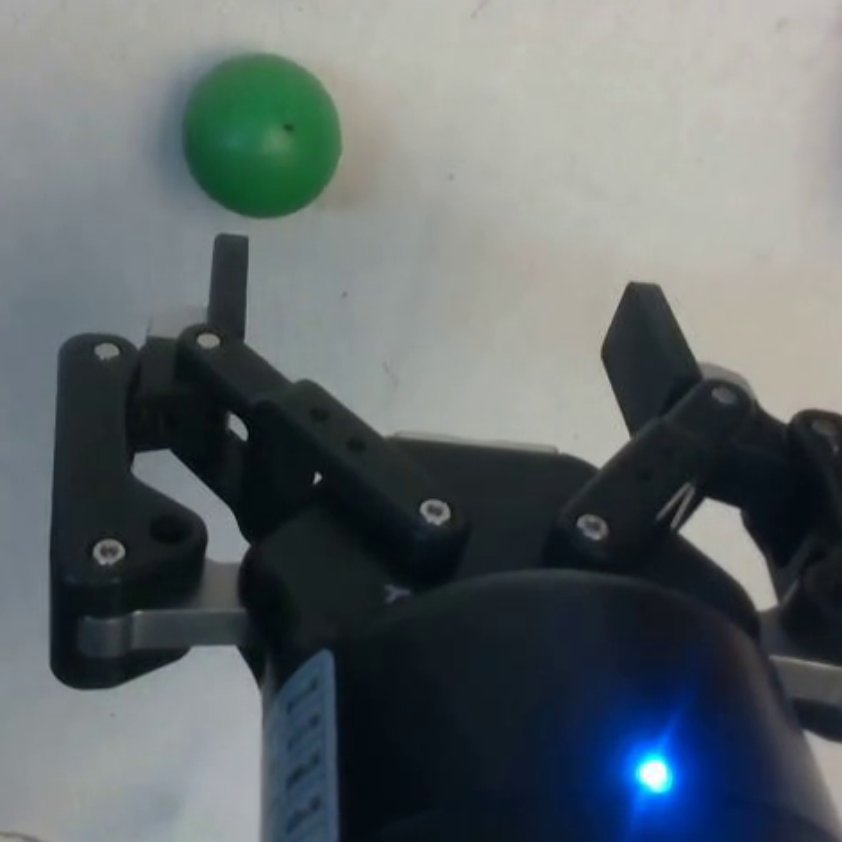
**I'm curious how wide the small green ball at [261, 133] is. (in cm) Digits only.**
4

**How far back from the lens is the small green ball at [261, 133] in cm? Digits only.**
28

